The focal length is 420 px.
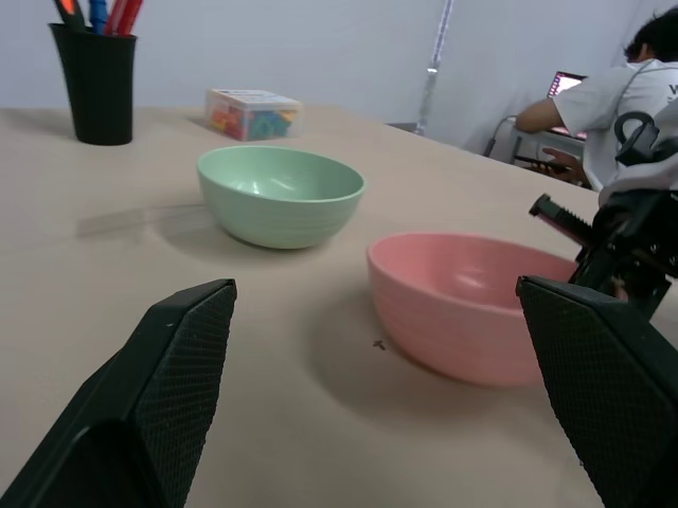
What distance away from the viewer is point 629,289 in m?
0.223

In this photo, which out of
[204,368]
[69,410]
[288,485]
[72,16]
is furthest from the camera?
[72,16]

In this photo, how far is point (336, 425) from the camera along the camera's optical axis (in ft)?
0.621

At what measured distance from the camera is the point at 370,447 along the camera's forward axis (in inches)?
7.16

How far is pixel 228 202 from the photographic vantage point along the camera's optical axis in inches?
11.25

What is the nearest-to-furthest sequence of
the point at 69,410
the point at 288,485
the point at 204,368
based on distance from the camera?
1. the point at 69,410
2. the point at 204,368
3. the point at 288,485

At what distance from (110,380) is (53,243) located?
28.8 centimetres

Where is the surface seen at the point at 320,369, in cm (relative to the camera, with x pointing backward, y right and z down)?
(-22.0, -1.0, 6.0)

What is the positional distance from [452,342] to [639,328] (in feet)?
0.420

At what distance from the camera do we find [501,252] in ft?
0.917

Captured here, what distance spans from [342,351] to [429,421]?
0.060 metres

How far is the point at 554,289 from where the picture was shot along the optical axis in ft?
0.288

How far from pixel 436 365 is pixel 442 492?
61 mm

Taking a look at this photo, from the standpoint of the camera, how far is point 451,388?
0.718ft

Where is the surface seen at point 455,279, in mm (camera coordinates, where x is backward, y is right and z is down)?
(-288, 78, 17)

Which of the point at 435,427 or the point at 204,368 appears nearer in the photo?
the point at 204,368

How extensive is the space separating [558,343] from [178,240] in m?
0.294

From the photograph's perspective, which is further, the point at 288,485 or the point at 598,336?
the point at 288,485

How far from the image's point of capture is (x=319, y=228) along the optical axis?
30.7cm

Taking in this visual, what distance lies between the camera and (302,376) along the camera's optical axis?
21.4cm

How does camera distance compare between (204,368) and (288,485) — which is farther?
(288,485)

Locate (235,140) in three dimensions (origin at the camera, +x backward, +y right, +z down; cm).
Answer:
(-60.4, -14.9, -16.6)

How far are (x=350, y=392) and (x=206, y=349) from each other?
0.141m
